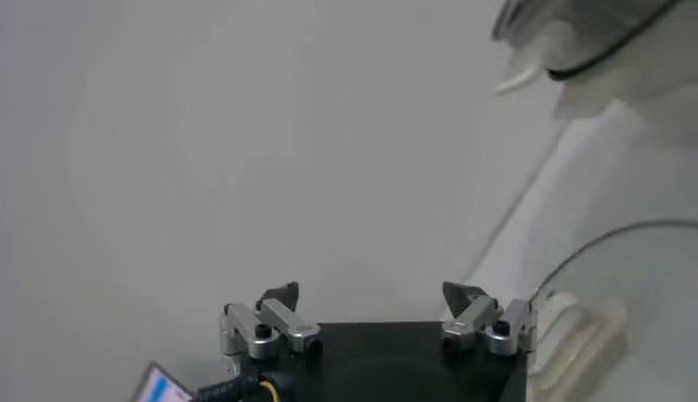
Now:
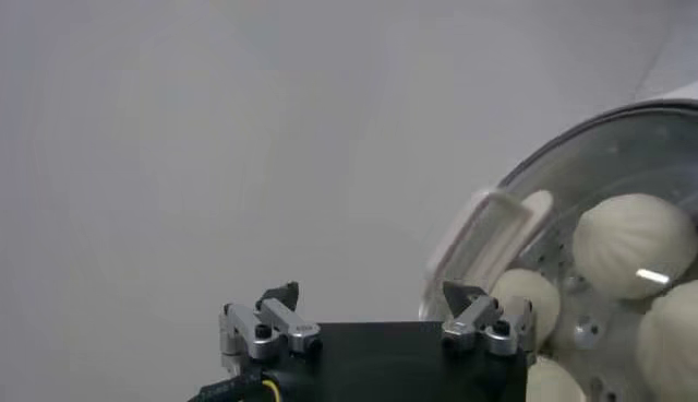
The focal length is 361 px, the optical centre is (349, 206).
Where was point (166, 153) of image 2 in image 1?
out of view
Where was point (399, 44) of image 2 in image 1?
out of view
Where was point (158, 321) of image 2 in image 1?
[262, 88]
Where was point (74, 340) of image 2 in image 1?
[200, 103]
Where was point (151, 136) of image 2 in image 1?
out of view
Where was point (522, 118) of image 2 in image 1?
out of view
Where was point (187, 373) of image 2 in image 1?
[287, 132]
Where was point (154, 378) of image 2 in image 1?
[262, 136]
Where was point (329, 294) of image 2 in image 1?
[409, 60]
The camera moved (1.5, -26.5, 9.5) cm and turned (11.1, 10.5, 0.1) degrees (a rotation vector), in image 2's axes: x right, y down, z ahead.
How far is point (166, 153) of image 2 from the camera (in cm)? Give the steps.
Same point in image 1: out of view, so can't triangulate
Depth ≈ 56.1 cm
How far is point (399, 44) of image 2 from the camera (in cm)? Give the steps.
Same point in image 1: out of view, so can't triangulate
Depth ≈ 57.2 cm
